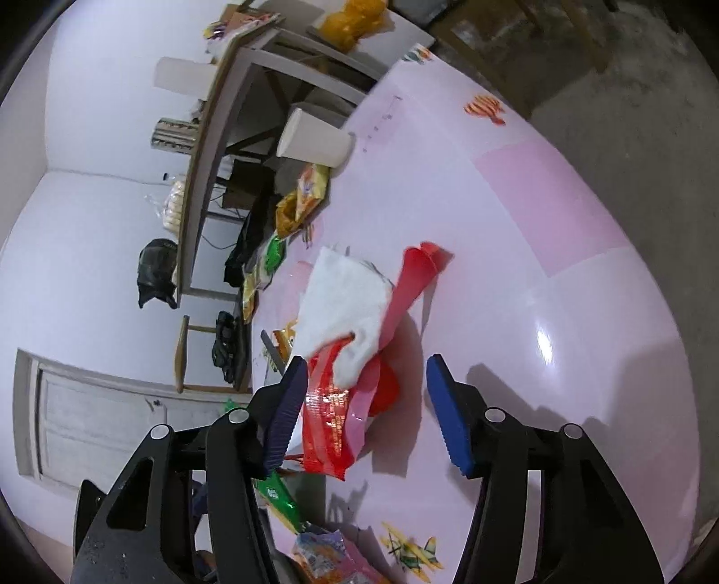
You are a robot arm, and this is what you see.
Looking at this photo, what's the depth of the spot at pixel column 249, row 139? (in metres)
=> 1.389m
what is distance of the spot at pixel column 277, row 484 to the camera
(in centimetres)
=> 22.1cm
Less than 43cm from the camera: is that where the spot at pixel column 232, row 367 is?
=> Nope
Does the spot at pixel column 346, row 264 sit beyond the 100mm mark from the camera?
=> Yep
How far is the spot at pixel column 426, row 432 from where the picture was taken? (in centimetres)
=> 16.0cm
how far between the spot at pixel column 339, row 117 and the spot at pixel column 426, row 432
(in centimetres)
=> 124.3cm
